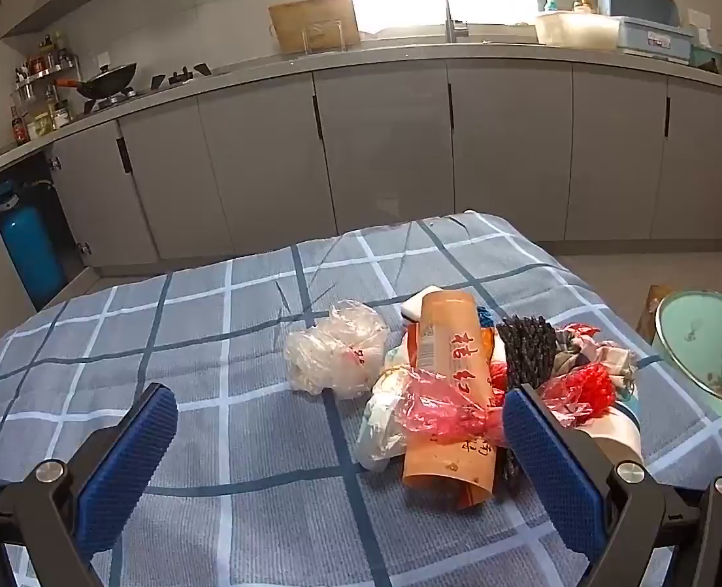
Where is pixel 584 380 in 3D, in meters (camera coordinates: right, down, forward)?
(0.155, 0.062, 0.245)

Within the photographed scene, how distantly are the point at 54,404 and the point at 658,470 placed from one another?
2.036 ft

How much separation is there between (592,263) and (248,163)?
4.356ft

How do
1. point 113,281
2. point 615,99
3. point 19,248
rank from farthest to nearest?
point 113,281 → point 19,248 → point 615,99

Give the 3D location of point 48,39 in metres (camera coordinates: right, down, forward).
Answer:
(-1.754, -1.422, 1.408)

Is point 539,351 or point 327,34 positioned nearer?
point 539,351

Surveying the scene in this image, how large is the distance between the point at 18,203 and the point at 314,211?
55.10 inches

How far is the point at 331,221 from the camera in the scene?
1.43m

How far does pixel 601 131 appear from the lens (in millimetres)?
1117

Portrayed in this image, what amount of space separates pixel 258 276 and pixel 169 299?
0.451 ft

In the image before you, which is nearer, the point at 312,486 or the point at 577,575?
the point at 577,575

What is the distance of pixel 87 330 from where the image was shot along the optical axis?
494mm

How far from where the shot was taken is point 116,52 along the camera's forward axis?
1569mm

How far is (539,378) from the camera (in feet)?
0.87

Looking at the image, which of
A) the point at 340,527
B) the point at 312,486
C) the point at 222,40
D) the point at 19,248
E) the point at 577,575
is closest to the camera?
the point at 577,575

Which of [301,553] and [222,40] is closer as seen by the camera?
[301,553]

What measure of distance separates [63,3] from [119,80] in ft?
2.56

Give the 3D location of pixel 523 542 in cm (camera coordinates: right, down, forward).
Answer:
(11.5, 17.3, 22.5)

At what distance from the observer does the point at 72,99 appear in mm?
1649

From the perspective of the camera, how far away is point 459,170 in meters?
1.27

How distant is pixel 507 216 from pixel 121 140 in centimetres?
149.7

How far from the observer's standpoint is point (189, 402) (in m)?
0.38

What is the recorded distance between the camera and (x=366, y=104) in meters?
1.18
